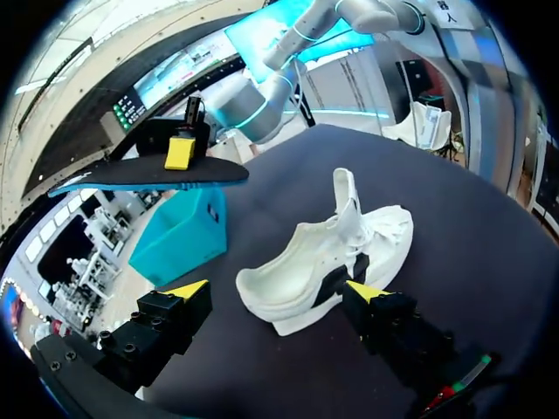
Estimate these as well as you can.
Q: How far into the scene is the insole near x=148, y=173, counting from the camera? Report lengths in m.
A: 0.128 meters
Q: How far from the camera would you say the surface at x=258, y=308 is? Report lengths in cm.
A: 21.0 centimeters
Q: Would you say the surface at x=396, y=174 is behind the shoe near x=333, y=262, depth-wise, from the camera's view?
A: Yes
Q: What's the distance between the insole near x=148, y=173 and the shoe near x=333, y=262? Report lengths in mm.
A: 210 millimeters
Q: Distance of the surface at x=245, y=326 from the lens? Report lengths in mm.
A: 283 millimeters
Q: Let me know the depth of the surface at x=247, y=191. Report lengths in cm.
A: 70.1 centimeters
